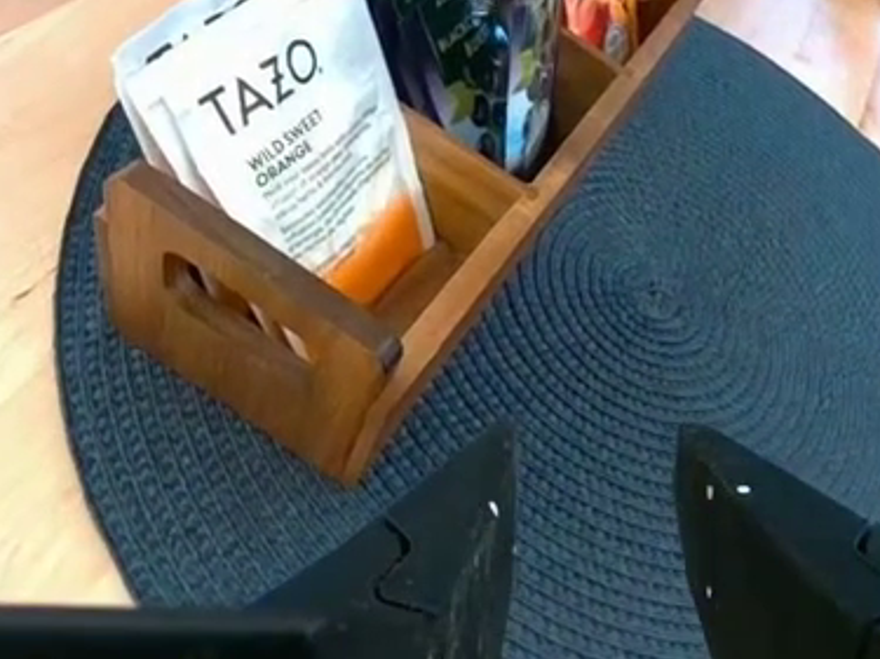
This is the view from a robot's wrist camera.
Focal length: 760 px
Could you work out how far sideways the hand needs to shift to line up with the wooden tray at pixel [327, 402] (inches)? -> 2.0 inches to the left.
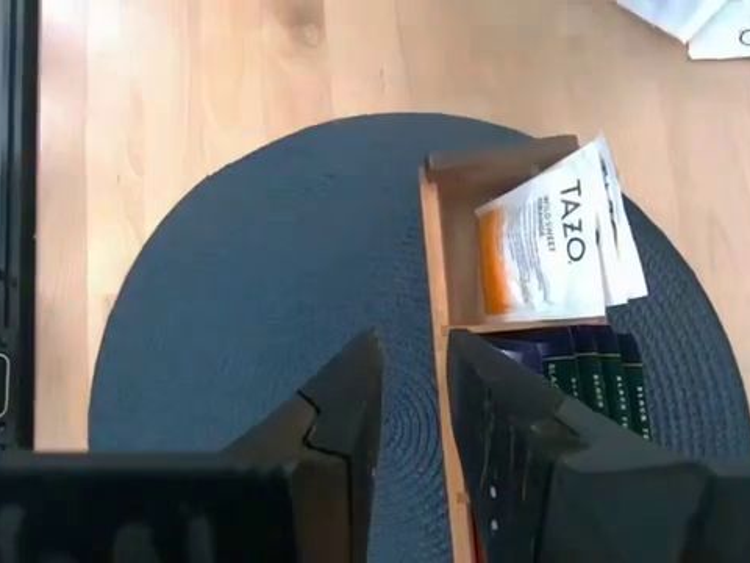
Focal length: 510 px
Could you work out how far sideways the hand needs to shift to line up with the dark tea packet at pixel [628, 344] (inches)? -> 3.9 inches to the right.
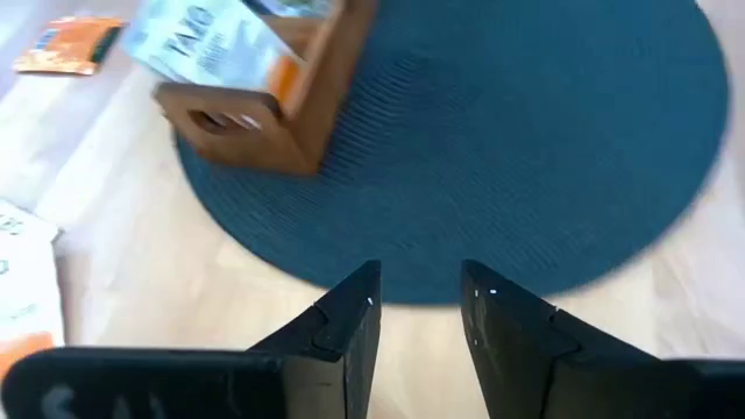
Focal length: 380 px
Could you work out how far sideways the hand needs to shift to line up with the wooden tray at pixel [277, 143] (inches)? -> 2.6 inches to the left.
